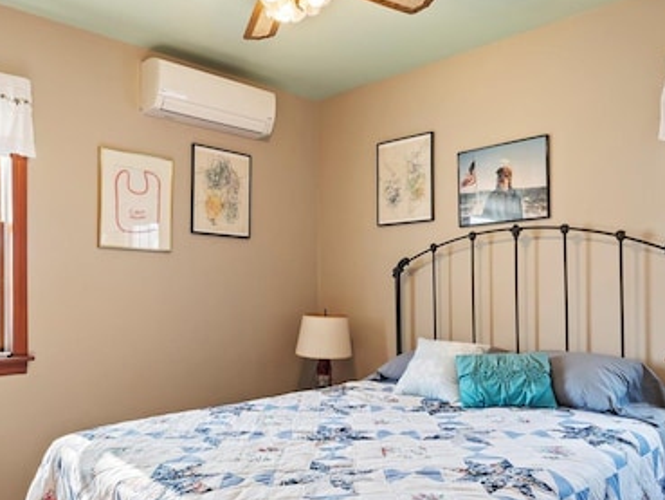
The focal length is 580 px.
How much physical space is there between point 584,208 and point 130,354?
2587 mm

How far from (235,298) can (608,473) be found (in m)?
2.52

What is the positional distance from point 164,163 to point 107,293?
0.84 metres

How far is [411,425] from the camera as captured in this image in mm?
2285

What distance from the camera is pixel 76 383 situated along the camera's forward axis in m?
3.03

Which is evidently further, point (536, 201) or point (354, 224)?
point (354, 224)

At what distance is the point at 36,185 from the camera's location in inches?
116

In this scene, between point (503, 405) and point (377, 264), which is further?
point (377, 264)

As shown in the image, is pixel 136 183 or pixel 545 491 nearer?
pixel 545 491

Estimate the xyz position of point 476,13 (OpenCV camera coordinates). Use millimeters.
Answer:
(728, -1188, 3013)

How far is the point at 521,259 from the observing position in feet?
10.5

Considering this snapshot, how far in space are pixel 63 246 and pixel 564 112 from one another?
8.92 feet

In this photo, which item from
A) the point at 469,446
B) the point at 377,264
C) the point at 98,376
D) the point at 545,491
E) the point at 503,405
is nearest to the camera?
the point at 545,491

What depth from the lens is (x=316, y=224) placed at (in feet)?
14.2

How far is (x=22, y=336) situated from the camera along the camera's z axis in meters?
2.85

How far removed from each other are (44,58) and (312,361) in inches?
101

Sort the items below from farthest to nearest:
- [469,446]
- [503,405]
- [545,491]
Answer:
[503,405] → [469,446] → [545,491]

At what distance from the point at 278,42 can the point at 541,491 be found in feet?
8.78

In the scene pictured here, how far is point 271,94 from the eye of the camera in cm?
381

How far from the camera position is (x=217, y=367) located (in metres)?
3.65

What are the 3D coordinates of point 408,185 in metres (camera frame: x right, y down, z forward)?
(0.48, -0.41, 3.74)

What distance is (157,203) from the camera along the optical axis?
340 centimetres

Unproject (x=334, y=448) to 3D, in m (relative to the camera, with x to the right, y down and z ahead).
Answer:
(0.01, 0.68, 1.94)
